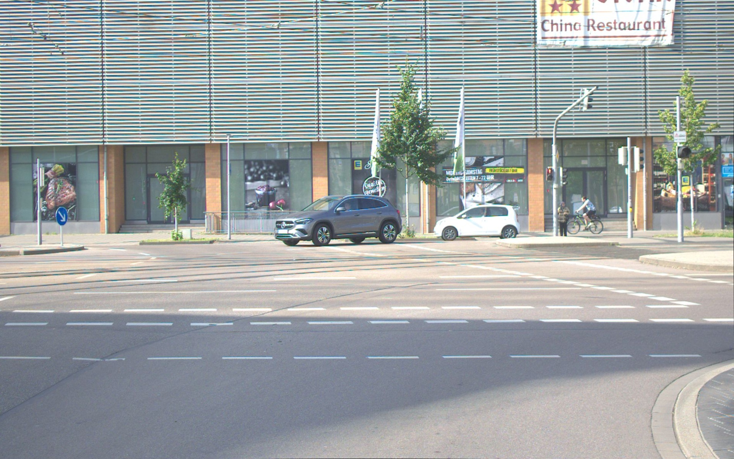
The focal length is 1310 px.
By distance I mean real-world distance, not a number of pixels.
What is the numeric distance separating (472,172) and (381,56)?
7253mm

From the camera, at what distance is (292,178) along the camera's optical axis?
65.6 metres

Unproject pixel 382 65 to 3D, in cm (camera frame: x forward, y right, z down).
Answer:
(6463, 86, -782)

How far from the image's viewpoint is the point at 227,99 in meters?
65.0

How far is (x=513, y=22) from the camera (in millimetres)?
64334

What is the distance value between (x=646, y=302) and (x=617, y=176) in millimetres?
49726

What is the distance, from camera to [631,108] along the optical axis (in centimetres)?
6416

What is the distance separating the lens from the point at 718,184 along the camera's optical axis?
64567 millimetres

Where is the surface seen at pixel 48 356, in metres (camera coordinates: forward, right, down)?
(12.15, -2.93, 1.21)

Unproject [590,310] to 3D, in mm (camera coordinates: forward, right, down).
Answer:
(17035, 2933, 1102)

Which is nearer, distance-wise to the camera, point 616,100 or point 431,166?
point 431,166

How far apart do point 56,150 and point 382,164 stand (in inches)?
649

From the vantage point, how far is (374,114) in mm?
64658

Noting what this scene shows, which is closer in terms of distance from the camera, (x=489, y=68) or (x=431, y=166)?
(x=431, y=166)

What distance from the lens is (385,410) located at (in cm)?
949

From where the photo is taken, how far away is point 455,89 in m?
64.5

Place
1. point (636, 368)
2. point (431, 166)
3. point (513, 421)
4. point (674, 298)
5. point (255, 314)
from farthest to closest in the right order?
point (431, 166), point (674, 298), point (255, 314), point (636, 368), point (513, 421)

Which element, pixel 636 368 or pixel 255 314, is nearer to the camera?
pixel 636 368

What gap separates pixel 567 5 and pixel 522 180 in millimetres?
8776

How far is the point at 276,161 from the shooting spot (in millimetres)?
65524

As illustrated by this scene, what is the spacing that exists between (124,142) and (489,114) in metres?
18.3

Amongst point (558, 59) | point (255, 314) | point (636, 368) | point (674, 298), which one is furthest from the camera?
point (558, 59)

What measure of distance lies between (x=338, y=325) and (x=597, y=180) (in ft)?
175
